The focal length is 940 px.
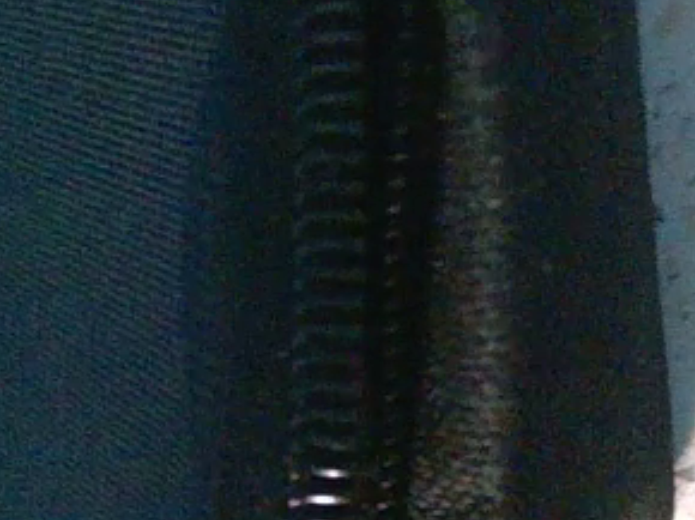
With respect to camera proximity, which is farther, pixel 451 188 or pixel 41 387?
pixel 41 387

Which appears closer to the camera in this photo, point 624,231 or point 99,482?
point 624,231

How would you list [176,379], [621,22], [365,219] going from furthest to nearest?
[176,379], [621,22], [365,219]

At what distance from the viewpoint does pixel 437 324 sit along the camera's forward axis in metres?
0.067

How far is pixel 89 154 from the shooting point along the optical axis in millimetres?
153

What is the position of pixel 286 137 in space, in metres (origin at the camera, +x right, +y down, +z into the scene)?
(-0.004, -0.009, 0.069)

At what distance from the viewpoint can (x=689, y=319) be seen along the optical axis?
0.109 m

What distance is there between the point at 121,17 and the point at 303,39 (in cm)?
8.7

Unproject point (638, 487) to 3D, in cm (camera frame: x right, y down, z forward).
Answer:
(3.4, 2.7, 10.9)

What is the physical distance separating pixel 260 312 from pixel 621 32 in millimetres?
56

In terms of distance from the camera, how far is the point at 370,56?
0.067 metres

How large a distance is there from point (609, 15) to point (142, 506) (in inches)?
4.07

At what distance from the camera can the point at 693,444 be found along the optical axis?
111mm

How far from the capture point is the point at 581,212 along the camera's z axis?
98mm

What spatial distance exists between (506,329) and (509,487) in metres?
0.012

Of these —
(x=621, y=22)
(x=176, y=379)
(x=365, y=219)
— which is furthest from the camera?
(x=176, y=379)

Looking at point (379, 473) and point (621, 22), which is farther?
point (621, 22)

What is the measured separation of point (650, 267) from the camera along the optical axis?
10.7 cm

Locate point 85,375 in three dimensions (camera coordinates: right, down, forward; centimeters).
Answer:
(-4.5, 2.0, 15.9)

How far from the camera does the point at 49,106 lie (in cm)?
15.7

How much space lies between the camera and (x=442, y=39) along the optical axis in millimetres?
67

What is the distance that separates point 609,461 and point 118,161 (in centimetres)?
8.8

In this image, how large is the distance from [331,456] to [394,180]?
0.065 feet
